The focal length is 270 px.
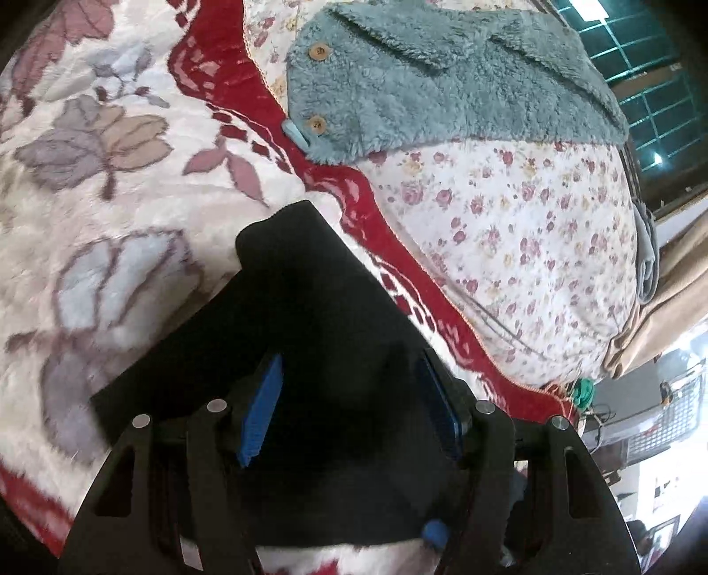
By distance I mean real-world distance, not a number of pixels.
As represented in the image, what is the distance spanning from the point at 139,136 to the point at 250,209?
11.2cm

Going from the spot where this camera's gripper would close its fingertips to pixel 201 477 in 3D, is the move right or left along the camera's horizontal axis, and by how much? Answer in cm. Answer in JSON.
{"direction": "left", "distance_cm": 3.5}

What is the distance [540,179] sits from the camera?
14.66 inches

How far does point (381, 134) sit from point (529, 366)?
0.60 metres

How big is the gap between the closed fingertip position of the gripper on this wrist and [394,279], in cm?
19.3

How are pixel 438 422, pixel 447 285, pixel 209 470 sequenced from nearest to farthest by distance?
pixel 209 470 → pixel 438 422 → pixel 447 285

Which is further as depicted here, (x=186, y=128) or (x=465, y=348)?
(x=465, y=348)

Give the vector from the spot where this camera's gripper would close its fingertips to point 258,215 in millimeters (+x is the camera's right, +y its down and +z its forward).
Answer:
(-67, -89, 55)

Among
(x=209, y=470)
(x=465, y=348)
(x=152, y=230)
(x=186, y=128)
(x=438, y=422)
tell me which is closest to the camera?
(x=209, y=470)

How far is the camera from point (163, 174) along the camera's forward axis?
13.9cm

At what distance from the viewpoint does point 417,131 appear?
304mm

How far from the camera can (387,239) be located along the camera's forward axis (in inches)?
14.49

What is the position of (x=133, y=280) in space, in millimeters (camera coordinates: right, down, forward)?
(-108, -5, 105)

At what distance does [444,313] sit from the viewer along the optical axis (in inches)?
15.65

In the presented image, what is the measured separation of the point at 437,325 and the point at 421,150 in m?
0.25

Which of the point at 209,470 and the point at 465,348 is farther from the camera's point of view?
the point at 465,348

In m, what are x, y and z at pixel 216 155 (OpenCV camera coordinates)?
(-0.107, -0.108, 0.180)

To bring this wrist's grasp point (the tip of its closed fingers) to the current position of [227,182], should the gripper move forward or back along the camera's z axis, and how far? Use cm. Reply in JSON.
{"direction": "forward", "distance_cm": 4.8}

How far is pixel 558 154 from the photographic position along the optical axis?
0.34 meters

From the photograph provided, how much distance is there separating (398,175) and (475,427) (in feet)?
1.16

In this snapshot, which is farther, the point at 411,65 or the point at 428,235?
the point at 428,235

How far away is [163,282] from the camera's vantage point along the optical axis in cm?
11.6

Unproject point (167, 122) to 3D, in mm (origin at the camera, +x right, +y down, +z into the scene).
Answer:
(-151, -138, 155)

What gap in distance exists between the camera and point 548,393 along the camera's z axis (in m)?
0.56

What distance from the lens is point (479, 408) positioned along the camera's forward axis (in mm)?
75

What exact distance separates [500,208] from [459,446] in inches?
17.02

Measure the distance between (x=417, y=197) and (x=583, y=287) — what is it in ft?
1.66
